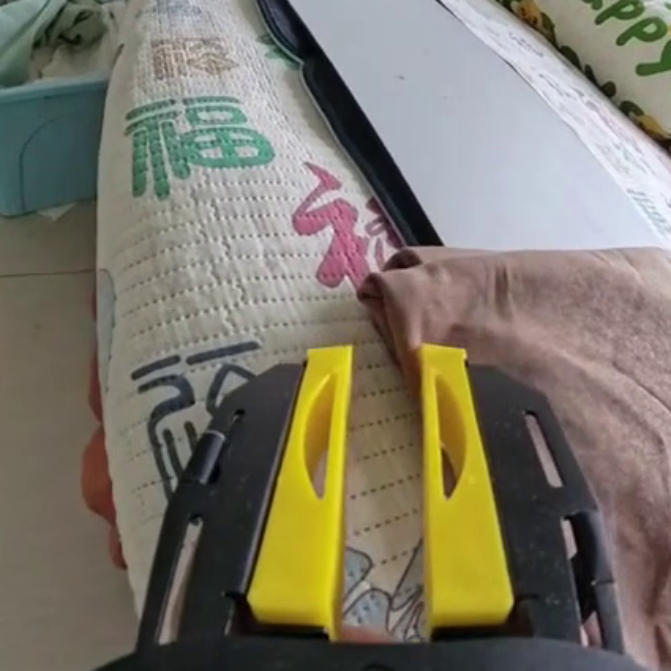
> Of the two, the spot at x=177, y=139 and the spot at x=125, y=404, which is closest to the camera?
the spot at x=125, y=404
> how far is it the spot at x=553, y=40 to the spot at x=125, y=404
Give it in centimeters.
approximately 166.8 cm
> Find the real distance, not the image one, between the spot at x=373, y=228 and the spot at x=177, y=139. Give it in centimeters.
approximately 14.4 cm
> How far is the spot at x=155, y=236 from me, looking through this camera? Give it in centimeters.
approximately 23.0 cm
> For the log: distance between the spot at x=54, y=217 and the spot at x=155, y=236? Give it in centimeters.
approximately 63.6 cm
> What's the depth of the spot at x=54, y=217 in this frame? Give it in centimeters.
approximately 69.5 cm
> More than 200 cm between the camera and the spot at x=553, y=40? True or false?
false
